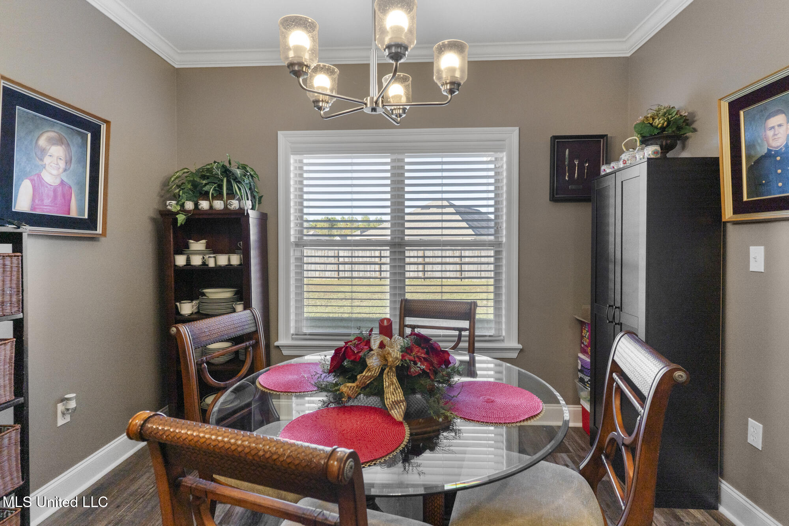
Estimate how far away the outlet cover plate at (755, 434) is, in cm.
170.6
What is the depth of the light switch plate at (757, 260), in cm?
169.6
